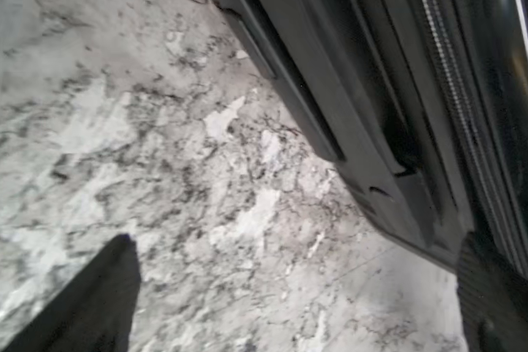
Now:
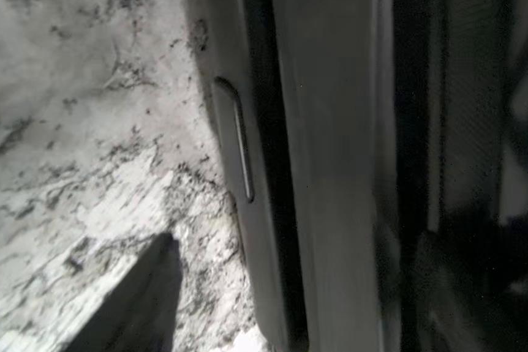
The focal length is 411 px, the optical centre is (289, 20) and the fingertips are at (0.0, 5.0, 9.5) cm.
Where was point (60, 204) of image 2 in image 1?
[31, 131]
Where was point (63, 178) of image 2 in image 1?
[25, 112]
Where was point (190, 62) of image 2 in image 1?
out of view
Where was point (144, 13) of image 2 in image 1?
out of view
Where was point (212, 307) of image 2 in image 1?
[206, 195]
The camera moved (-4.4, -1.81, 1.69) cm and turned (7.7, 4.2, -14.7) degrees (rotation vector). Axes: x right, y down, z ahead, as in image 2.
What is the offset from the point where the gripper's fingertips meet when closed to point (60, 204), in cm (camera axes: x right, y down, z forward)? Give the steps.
In image 1: (31, 131)
Lens distortion: small
With the camera's turn undone = (31, 131) rotated by (-7.7, -4.2, 14.7) degrees = (-53, 119)
Disparity in x = -53 - 60 = -113 px
Pixels from centre = -53 - 289 = -342 px
Depth = (focal length · move right - pixels from centre · move ahead) / disparity = (411 · (-4.4) - (-342) · 1.69) / (-113) = (-1808.4 - (-577.98)) / (-113) = -1230.42 / (-113) = 10.9 cm
Right of the camera ≈ -6.1 cm
Down from the camera ≈ 4.6 cm
From the fingertips = (right, down, depth) - fingertips = (-6.1, 4.6, 10.9) - (0.0, 5.0, 9.5) = (-6.1, -0.4, 1.4) cm
Would the fingertips close on that exact spot? no
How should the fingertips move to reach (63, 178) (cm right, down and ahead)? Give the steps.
In image 1: (25, 112)
Lens distortion: small
With the camera's turn undone = (25, 112) rotated by (-7.7, -4.2, 14.7) degrees = (-52, 97)
Disparity in x = -52 - 63 = -115 px
Pixels from centre = -52 - 289 = -341 px
Depth = (focal length · move right - pixels from centre · move ahead) / disparity = (411 · (-4.4) - (-341) · 1.69) / (-115) = (-1808.4 - (-576.29)) / (-115) = -1232.11 / (-115) = 10.7 cm
Right of the camera ≈ -5.9 cm
Down from the camera ≈ 3.8 cm
From the fingertips = (right, down, depth) - fingertips = (-5.9, 3.8, 10.7) - (0.0, 5.0, 9.5) = (-5.9, -1.2, 1.2) cm
Would the fingertips close on that exact spot? no
